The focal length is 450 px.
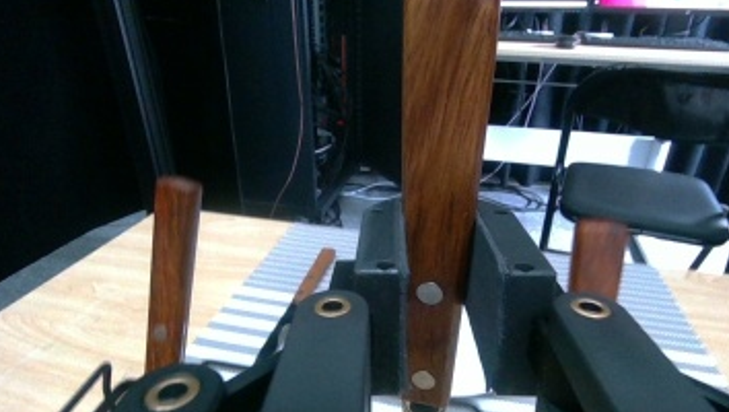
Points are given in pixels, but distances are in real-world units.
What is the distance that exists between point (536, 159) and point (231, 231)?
153.6 centimetres

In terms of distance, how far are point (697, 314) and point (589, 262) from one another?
40.0 centimetres

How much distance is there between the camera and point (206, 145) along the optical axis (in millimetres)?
1673

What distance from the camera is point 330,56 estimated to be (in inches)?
83.18

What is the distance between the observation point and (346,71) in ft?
7.082

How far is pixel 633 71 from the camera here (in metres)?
0.879

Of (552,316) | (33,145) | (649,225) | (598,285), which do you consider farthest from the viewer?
(33,145)

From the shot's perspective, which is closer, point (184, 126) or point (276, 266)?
point (276, 266)

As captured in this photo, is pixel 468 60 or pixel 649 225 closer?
pixel 468 60

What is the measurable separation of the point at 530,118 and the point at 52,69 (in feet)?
5.903

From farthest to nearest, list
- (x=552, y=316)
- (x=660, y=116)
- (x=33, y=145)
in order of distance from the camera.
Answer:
1. (x=33, y=145)
2. (x=660, y=116)
3. (x=552, y=316)

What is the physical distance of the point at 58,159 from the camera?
1.308m

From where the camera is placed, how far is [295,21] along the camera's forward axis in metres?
1.469

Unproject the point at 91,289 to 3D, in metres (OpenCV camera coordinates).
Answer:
(-0.285, 0.088, 0.482)

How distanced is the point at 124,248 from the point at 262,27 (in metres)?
1.127

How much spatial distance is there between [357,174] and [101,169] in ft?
3.976

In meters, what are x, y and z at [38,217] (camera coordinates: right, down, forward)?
(-0.897, 0.032, 1.280)

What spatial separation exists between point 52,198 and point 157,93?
1.379 ft

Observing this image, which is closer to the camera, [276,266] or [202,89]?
[276,266]

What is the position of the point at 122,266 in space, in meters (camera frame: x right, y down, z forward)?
(-0.273, 0.069, 0.520)

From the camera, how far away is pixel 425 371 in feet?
0.364

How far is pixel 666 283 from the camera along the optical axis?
47.6cm

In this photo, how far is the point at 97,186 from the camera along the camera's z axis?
56.44 inches
